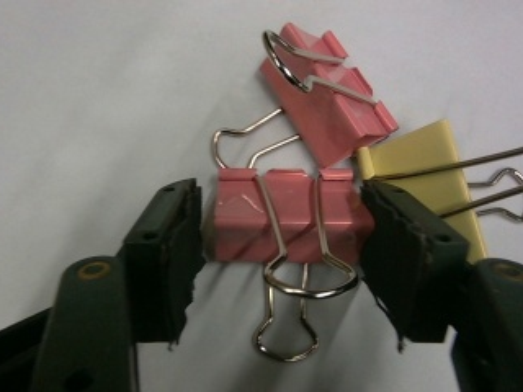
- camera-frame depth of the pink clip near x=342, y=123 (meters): 0.101
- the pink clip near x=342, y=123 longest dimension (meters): 0.042
